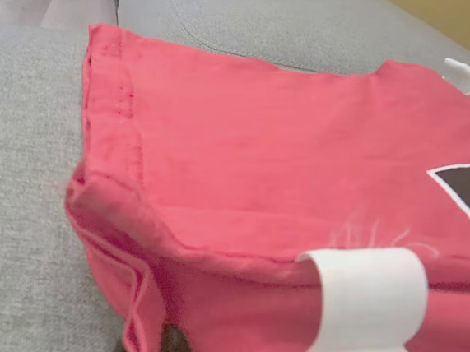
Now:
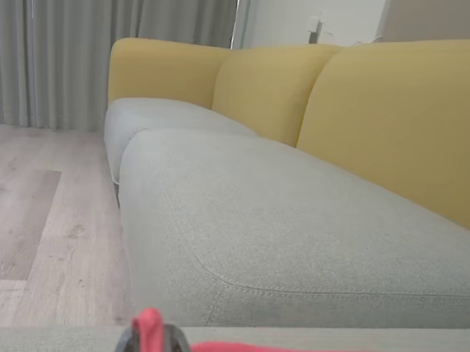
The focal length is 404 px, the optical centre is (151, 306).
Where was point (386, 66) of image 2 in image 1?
out of view
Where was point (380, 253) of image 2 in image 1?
[374, 45]
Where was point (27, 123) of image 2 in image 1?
out of view
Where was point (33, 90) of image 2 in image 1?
out of view
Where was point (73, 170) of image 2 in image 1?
out of view
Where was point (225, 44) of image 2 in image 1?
out of view
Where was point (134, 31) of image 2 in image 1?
out of view
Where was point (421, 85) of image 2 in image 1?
out of view
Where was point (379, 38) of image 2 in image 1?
out of view
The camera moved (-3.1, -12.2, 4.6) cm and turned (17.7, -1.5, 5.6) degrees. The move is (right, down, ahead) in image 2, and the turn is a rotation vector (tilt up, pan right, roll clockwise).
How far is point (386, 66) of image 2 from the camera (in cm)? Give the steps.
Match in image 1: out of view, so can't triangulate
Depth by eye ≈ 101.2 cm
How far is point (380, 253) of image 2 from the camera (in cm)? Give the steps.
Match in image 1: (374, 45)
Lens distortion: too large to triangulate
Depth by eye ≈ 52.1 cm
